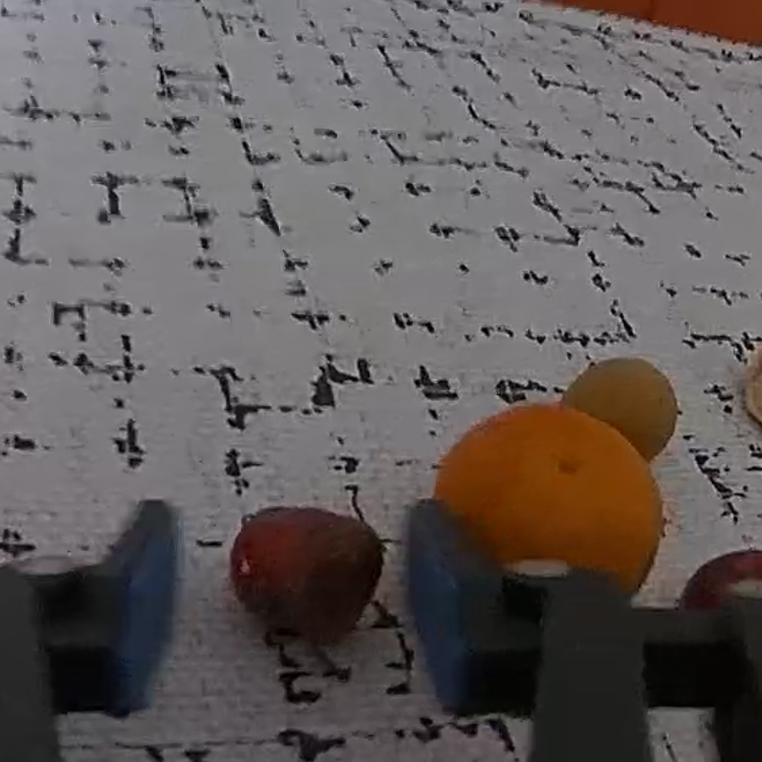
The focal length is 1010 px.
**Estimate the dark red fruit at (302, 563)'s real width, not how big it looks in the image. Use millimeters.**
Approx. 24 millimeters

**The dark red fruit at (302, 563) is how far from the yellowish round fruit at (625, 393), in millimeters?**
Approx. 90 millimeters

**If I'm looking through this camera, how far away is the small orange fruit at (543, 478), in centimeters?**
Approx. 16.2 centimeters

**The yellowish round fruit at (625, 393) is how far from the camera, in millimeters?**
Approx. 208 millimeters

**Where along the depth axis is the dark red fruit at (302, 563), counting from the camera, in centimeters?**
Approx. 15.5 centimeters

